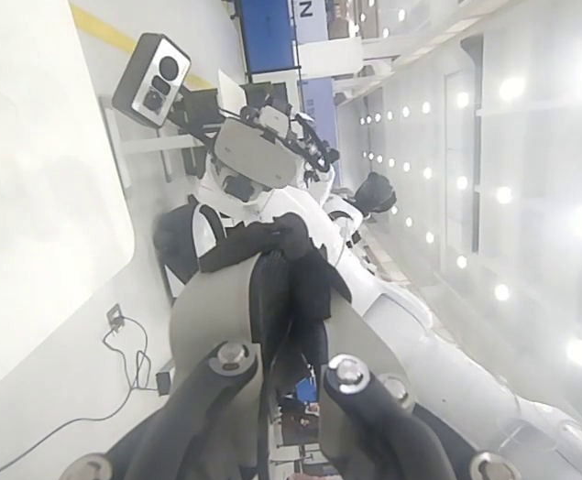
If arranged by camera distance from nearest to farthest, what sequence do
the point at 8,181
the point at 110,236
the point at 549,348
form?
the point at 8,181, the point at 110,236, the point at 549,348

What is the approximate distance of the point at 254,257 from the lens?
0.119 meters

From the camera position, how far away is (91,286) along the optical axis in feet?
1.714

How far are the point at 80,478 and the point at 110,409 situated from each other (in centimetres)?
191.8

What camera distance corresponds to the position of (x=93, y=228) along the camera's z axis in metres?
0.553

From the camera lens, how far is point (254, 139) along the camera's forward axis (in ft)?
0.905

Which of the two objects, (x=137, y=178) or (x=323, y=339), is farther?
(x=137, y=178)

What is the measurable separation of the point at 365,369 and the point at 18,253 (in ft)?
1.394

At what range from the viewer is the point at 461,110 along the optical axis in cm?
630.5

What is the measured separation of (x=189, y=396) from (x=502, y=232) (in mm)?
6244

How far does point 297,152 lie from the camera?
0.927ft

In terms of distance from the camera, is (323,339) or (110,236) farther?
(110,236)

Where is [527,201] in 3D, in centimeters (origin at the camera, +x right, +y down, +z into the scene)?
(304.5, -45.7, 522.4)

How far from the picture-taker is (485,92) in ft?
19.089

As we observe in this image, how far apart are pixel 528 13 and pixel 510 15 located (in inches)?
10.29

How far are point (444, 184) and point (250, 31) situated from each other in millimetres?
3736

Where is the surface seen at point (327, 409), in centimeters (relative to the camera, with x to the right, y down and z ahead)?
(0.8, 3.9, 8.9)

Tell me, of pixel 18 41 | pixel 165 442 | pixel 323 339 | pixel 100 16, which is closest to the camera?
pixel 165 442

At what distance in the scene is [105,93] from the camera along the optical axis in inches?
86.58

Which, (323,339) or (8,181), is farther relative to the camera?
(8,181)

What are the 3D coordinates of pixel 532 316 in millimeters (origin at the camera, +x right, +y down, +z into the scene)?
(3155, 1024, 5179)

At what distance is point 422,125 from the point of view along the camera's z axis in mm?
7006

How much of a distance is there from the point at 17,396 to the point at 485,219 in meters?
5.936
